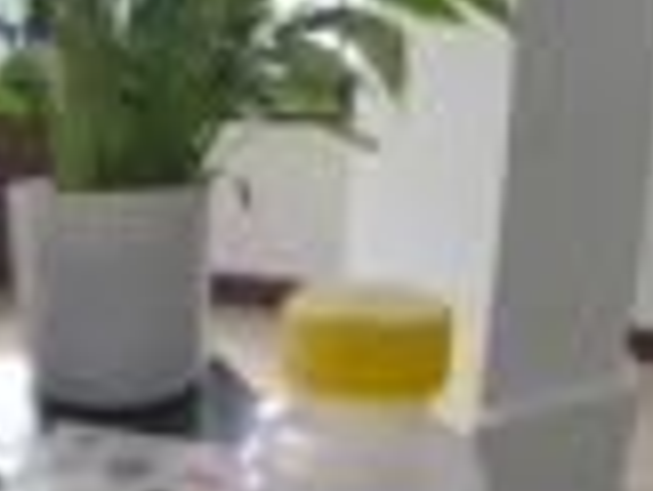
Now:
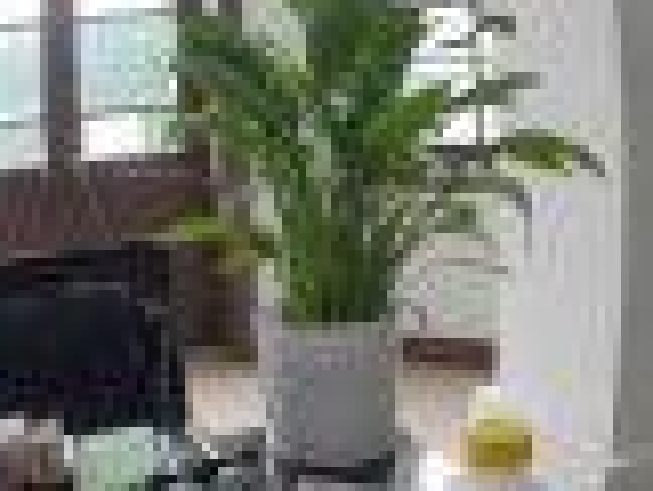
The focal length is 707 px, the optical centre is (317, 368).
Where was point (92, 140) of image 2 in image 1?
out of view
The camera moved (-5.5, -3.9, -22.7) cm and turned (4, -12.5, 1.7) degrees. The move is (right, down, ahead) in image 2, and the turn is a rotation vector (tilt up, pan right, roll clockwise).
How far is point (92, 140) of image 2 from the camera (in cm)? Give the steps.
Match in image 1: out of view, so can't triangulate
Estimated depth: about 355.0 cm
